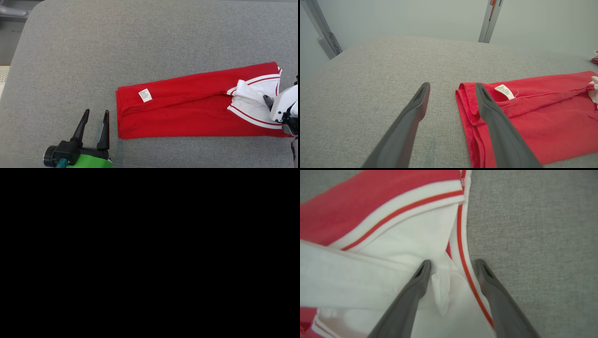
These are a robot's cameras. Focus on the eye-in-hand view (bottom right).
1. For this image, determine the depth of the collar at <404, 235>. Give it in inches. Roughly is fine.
4 in.
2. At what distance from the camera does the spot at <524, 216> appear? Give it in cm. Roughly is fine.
9 cm.
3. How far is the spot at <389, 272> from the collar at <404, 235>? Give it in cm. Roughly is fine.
3 cm.
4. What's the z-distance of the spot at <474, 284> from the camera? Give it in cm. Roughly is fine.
10 cm.
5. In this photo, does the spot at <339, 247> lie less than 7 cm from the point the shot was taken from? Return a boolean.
False
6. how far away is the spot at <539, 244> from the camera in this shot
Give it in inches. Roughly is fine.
4 in.
